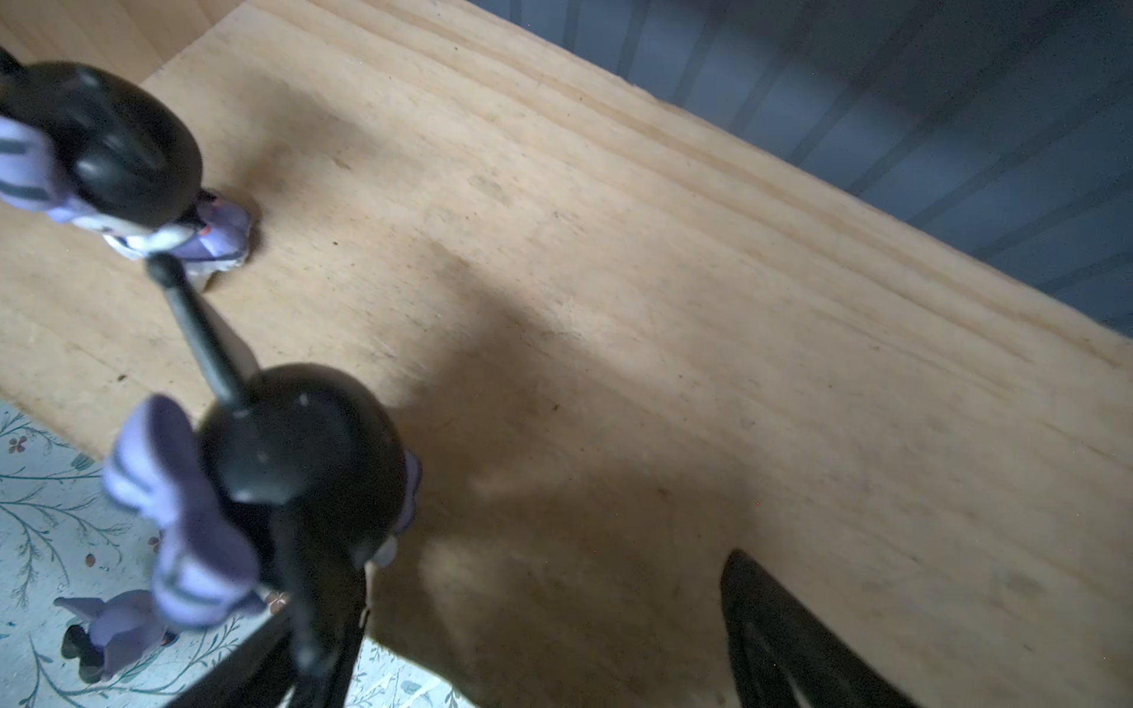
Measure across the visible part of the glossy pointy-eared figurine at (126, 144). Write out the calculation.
Real size ~ 3.2 cm
Edge pixels: (88, 229), (149, 94)
Size in the image = sqrt((149 - 88)**2 + (229 - 94)**2) = 148 px
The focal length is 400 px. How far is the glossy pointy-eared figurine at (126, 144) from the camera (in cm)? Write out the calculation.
Distance = focal length * real size / size in the image = 400 * 3.2 / 148 = 8.6 cm
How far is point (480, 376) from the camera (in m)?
0.119
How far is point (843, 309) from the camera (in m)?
0.140
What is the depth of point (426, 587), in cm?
10.0
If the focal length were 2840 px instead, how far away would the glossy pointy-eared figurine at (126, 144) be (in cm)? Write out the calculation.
Distance = focal length * real size / size in the image = 2840 * 3.2 / 148 = 61.4 cm
